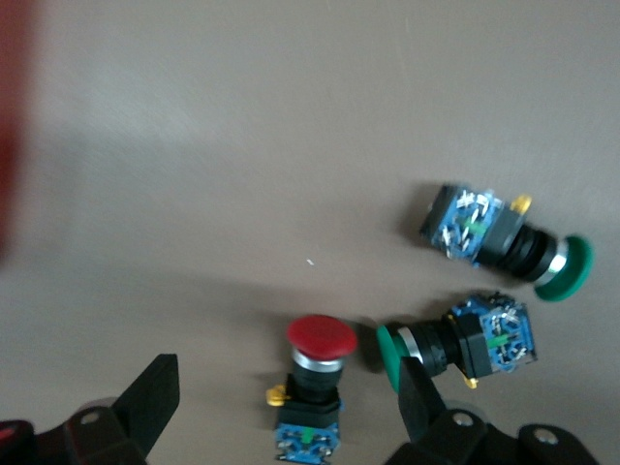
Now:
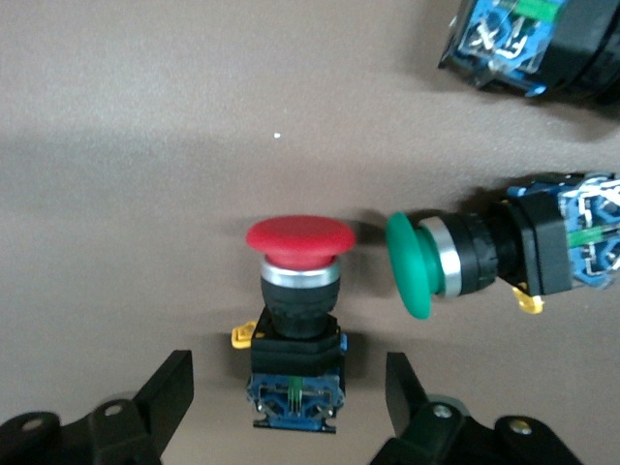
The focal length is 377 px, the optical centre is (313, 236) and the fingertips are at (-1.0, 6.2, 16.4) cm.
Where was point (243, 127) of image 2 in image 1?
[287, 254]
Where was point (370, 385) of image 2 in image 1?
[355, 433]
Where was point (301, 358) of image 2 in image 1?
[313, 415]
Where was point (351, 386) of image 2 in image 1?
[344, 435]
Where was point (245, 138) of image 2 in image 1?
[287, 260]
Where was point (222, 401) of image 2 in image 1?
[253, 440]
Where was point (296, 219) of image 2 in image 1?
[318, 322]
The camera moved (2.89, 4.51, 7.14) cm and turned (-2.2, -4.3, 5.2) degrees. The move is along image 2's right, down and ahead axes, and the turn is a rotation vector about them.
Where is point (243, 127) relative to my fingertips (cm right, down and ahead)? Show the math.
Match in image 1: (287, 254)
Lens distortion: small
With the camera's turn undone = (287, 254) rotated by (2.2, 4.3, -5.2) degrees = (316, 240)
Parallax in y = 240 - 127 = 113 px
Pixels from centre = 240 - 236 = 4 px
Depth = (focal length × move down - pixels from centre × move ahead) / parallax = (377 × 4.51 - 4 × 7.14) / 113 = (1700.27 - 28.56) / 113 = 1671.71 / 113 = 14.8 cm
Right of the camera = (x - centre x) × depth / focal length = (243 - 313) × 14.8 / 377 = -2.7 cm
Down from the camera = (y - centre y) × depth / focal length = (127 - 236) × 14.8 / 377 = -4.3 cm
From the fingertips = (right, down, depth) - fingertips = (-2.7, -4.3, 14.8) - (-1.0, 6.2, 16.4) = (-1.7, -10.5, -1.6) cm
Between the fingers? no
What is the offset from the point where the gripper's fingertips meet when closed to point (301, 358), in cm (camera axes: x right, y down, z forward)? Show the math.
Match in image 1: (313, 415)
Lens distortion: small
With the camera's turn undone = (313, 415) rotated by (2.2, 4.3, -5.2) degrees = (356, 396)
Parallax in x = 356 - 301 = 55 px
Pixels from centre = 356 - 313 = 43 px
Depth = (focal length × move right - pixels from centre × move ahead) / parallax = (377 × 2.89 - 43 × 7.14) / 55 = (1089.53 - 307.02) / 55 = 782.51 / 55 = 14.2 cm
Right of the camera = (x - centre x) × depth / focal length = (301 - 313) × 14.2 / 377 = -0.5 cm
Down from the camera = (y - centre y) × depth / focal length = (358 - 236) × 14.2 / 377 = 4.6 cm
From the fingertips = (right, down, depth) - fingertips = (-0.5, 4.6, 14.2) - (-1.0, 6.2, 16.4) = (0.5, -1.6, -2.2) cm
Between the fingers? maybe
